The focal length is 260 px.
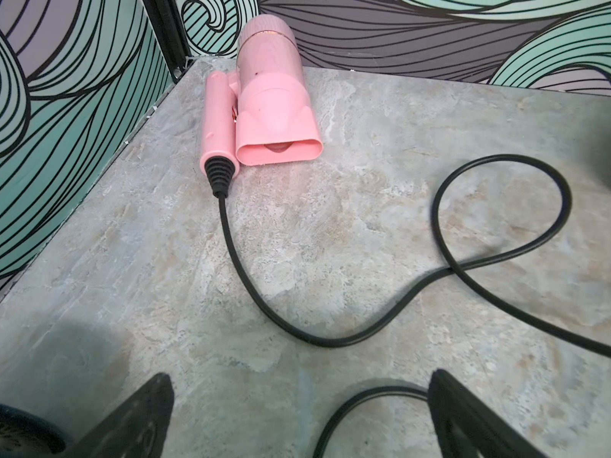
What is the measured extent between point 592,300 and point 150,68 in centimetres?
52.4

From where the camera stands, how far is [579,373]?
156 mm

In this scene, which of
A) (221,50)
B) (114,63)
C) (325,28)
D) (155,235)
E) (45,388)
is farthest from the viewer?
(221,50)

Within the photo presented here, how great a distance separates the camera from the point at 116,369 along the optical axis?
0.154 m

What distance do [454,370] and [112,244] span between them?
0.261m

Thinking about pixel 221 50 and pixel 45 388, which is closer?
pixel 45 388

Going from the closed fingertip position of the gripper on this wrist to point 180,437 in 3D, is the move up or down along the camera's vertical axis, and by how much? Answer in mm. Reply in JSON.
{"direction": "down", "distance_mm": 55}

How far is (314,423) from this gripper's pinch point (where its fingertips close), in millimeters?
68

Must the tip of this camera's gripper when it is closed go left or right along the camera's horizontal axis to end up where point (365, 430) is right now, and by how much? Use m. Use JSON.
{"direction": "right", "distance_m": 0.035}

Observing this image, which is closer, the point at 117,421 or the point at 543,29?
the point at 117,421

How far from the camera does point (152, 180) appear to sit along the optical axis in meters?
0.243

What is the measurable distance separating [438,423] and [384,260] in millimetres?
118

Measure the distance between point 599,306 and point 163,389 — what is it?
0.265 m

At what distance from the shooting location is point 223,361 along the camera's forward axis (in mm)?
158

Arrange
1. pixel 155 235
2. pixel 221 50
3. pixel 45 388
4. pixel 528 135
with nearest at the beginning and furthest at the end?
pixel 45 388 → pixel 155 235 → pixel 528 135 → pixel 221 50

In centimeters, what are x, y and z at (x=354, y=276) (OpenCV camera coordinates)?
(3.6, 3.3, 18.9)

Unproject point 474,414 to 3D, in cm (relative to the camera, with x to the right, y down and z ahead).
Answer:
(4.6, 4.7, 6.9)

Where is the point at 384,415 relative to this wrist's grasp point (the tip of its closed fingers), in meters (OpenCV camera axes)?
(0.046, 0.046, 0.048)

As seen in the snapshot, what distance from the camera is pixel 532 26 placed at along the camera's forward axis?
1.036 ft

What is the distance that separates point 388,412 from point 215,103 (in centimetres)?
27.1

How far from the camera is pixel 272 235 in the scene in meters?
0.208

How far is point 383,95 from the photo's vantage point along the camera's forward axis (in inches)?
12.46

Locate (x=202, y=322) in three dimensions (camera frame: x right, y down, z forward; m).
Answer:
(-0.070, 0.059, 0.171)

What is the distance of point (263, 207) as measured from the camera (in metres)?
0.223

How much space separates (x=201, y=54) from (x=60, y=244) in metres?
0.331

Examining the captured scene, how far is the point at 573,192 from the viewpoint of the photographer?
23.2cm

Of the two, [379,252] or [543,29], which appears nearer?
[379,252]
